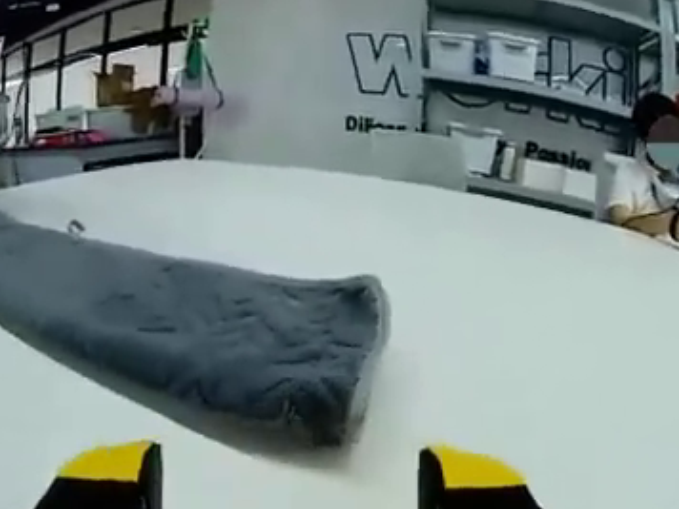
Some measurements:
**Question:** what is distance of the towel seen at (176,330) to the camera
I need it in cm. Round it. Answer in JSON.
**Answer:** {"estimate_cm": 24}

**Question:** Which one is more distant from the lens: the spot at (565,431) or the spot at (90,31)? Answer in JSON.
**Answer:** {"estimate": "spot at (90,31)"}

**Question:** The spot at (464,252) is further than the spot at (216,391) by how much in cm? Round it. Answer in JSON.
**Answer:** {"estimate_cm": 34}

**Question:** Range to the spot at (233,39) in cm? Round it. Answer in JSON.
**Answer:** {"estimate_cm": 271}

